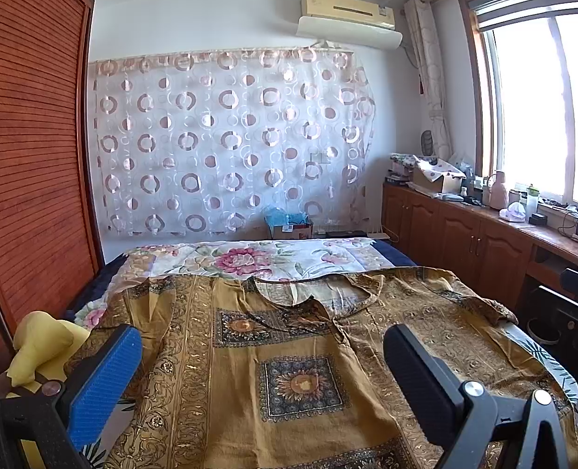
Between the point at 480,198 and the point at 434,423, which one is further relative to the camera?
the point at 480,198

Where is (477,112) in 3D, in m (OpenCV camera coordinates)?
(1.234, -0.794, 1.457)

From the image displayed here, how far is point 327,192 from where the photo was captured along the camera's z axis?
2072 mm

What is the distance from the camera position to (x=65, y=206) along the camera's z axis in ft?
2.69

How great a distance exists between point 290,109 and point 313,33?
613 mm

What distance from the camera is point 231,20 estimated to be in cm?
159.6

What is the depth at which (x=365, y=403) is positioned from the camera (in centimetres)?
24.7

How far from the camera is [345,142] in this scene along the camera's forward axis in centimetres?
198.1

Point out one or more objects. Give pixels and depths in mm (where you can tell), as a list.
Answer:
- window (563,116)
- bed (250,261): 1237 mm

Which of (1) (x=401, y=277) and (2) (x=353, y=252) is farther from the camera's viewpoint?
(2) (x=353, y=252)

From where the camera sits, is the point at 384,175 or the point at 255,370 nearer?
the point at 255,370

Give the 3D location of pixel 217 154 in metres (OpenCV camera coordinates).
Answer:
(-0.468, -0.543, 1.852)

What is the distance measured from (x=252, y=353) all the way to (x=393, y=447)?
0.20 metres

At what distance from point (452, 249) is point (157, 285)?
61.77 inches

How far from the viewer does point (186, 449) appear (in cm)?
19.5

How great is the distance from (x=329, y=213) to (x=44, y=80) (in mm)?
1902

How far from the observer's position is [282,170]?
198.4 centimetres

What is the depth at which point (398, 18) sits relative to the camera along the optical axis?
5.526 ft
